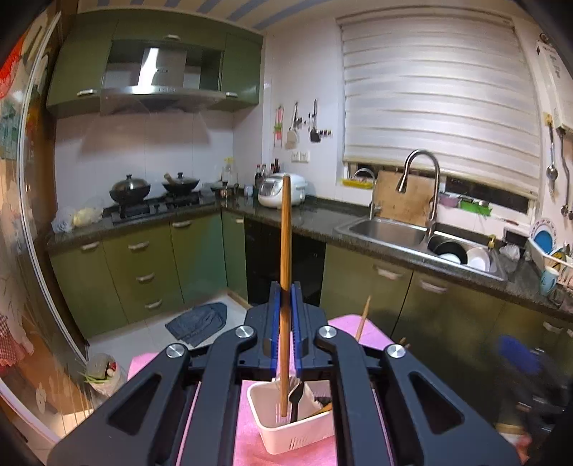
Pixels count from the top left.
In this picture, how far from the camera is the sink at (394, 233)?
Its depth is about 38.5 in.

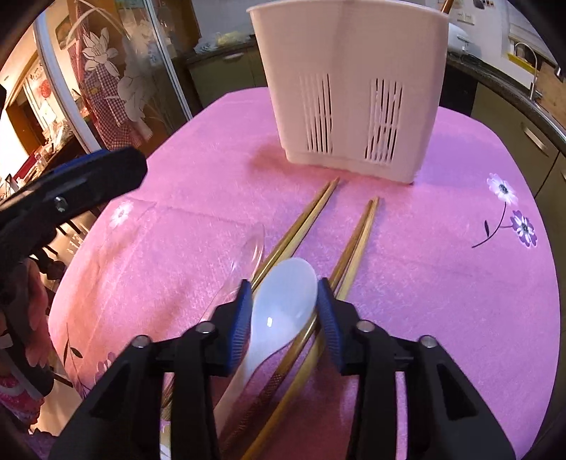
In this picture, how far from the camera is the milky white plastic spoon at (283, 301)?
Its depth is about 5.0 in.

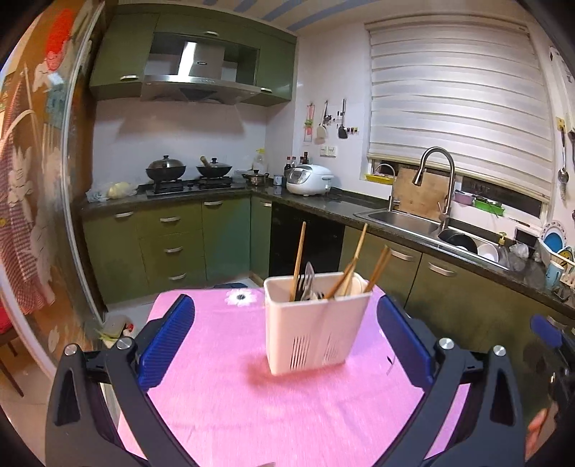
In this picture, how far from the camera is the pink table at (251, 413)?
Its depth is about 9.2 in.

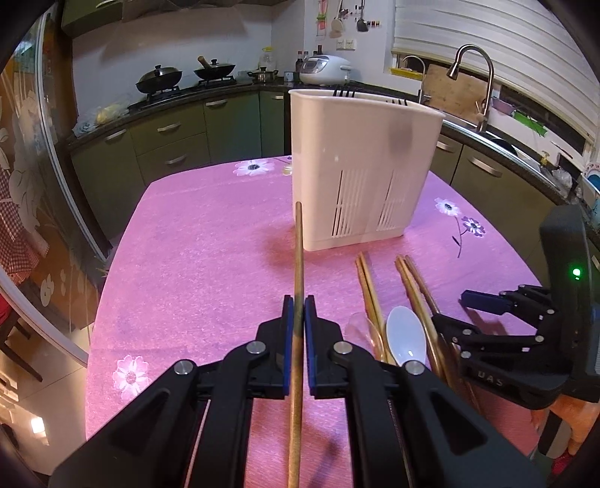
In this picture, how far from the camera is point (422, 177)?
Its depth is about 8.1 in.

